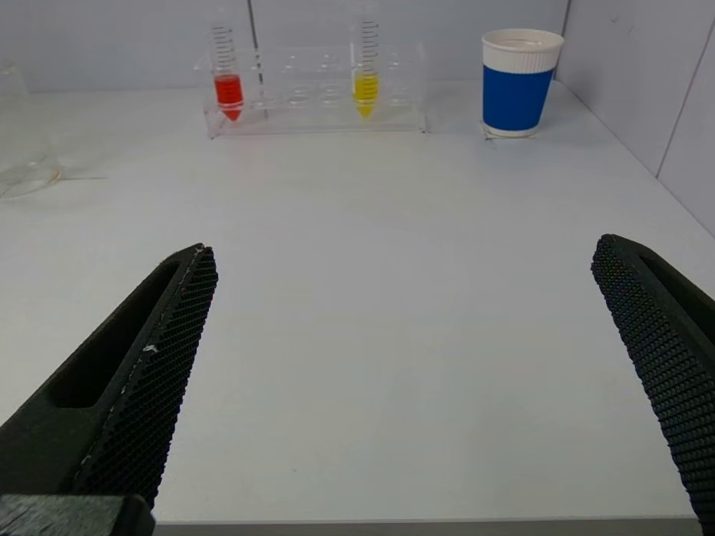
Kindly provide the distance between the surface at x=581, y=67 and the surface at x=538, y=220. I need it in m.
0.308 m.
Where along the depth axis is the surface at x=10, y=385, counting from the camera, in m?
0.279 m.
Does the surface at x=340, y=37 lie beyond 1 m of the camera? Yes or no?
No.
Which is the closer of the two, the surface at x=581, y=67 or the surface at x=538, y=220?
The surface at x=538, y=220.
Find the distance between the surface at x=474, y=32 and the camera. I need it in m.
0.642 m.
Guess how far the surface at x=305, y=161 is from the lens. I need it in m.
0.492 m.
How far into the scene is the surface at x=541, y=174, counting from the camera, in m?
0.454 m.
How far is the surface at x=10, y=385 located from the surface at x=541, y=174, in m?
0.429 m.
